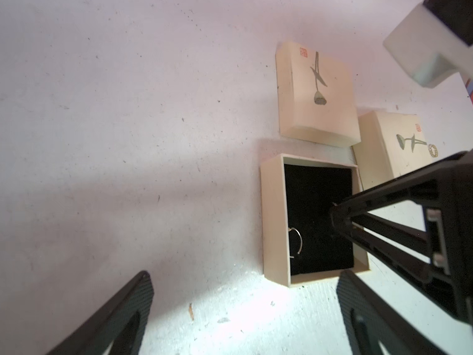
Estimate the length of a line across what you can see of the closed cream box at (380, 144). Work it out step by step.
True span ≈ 8.8 cm
Endpoints: (355, 156), (421, 128)
Span in the image = √((421 − 355)² + (156 − 128)²) = 72 px
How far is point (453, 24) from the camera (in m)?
0.092
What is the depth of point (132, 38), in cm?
15.7
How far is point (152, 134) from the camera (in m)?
0.148
